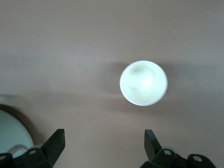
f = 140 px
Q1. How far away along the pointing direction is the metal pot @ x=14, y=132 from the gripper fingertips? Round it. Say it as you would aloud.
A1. thirteen centimetres

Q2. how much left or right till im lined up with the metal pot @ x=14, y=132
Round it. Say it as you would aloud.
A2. left twenty-one centimetres

